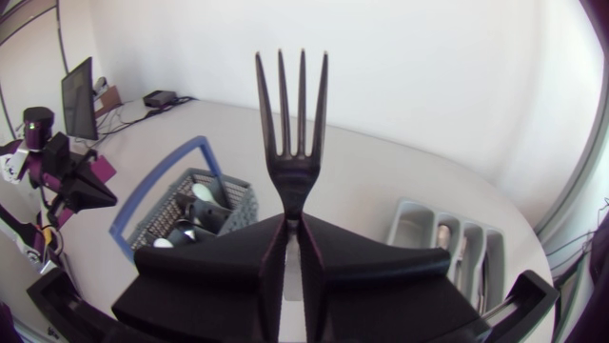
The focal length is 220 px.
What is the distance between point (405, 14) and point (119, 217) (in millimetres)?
723

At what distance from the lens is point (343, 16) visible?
51.6 centimetres

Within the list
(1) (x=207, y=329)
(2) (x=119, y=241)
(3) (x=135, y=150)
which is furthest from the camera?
(3) (x=135, y=150)

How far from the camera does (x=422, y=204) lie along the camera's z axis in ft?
1.234

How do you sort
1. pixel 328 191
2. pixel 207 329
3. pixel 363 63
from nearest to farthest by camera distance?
pixel 207 329 < pixel 328 191 < pixel 363 63

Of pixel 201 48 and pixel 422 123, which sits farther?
pixel 201 48

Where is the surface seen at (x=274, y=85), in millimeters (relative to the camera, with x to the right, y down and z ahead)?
(-79, -280, 772)

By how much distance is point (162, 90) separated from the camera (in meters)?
1.155

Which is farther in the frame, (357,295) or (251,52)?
(251,52)

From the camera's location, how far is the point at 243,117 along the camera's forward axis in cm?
82.1

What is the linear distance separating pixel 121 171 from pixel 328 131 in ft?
2.460

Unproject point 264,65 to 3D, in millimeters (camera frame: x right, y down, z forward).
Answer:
(-117, -351, 740)

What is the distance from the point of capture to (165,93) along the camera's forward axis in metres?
1.008

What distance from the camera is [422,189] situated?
49.0cm

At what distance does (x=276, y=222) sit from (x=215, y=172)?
0.323 m

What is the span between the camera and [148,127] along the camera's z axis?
821 millimetres

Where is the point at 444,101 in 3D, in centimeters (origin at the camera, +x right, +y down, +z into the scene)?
(43.8, -17.4, 51.0)

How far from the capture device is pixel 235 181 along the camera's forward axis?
1.265ft

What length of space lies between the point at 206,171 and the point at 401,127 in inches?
22.70

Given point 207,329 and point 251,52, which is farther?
point 251,52

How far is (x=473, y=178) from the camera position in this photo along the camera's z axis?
50.2 centimetres

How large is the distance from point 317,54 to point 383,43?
0.697ft

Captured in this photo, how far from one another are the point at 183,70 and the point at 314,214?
3.277 ft
